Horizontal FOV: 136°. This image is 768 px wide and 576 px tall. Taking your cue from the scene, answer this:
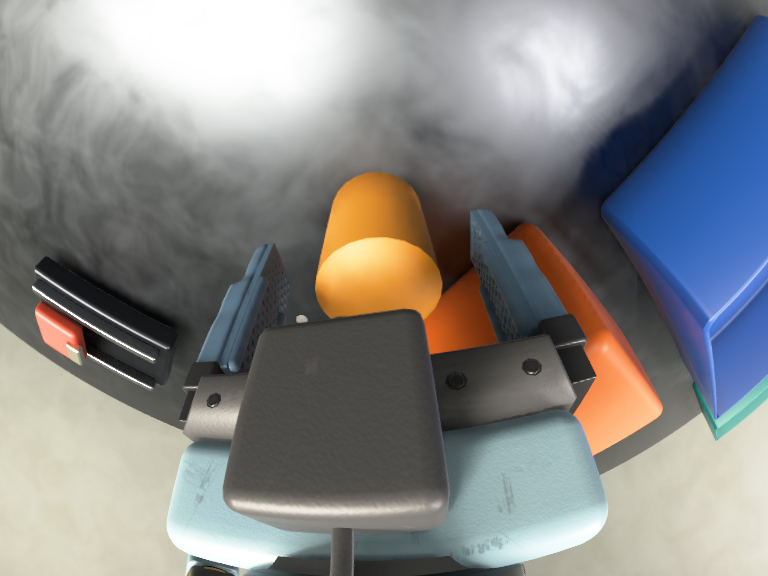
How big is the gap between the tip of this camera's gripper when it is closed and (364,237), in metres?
0.024

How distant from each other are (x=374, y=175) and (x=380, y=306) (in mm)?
87

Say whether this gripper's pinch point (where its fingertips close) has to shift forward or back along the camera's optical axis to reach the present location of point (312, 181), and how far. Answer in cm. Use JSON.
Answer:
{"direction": "forward", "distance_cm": 3.8}

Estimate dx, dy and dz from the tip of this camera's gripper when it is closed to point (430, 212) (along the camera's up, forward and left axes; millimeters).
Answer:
(32, 56, -36)

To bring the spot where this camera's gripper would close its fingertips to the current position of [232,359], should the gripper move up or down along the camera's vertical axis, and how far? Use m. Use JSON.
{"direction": "down", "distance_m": 0.043}

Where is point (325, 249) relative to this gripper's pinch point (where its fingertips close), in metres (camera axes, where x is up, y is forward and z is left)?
(-0.001, -0.009, 0.023)

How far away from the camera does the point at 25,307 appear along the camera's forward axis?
25.6cm

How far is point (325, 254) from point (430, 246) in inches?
1.95

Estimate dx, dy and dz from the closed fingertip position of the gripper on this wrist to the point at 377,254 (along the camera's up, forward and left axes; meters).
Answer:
(-0.005, -0.025, -0.002)

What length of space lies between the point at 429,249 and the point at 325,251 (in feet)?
0.156

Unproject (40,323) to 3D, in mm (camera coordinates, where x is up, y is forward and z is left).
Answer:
(-34, 183, 332)

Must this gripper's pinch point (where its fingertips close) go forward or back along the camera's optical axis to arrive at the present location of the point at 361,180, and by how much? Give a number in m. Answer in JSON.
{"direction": "forward", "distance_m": 0.029}

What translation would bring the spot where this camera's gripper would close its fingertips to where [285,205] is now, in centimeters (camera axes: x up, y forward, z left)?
(3.6, 4.8, 6.1)

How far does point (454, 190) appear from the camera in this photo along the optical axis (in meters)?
0.202

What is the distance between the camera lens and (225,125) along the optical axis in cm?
16.5

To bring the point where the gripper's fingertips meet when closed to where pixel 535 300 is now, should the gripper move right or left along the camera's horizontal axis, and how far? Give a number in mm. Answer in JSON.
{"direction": "right", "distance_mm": 52}

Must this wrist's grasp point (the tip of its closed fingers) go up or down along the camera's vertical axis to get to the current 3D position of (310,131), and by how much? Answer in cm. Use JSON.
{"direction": "up", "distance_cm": 7.4}

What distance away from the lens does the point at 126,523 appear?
4.784 ft

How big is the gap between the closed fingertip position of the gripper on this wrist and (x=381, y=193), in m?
0.033

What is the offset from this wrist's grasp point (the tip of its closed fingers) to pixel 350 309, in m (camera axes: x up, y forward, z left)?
(-0.029, -0.008, 0.011)
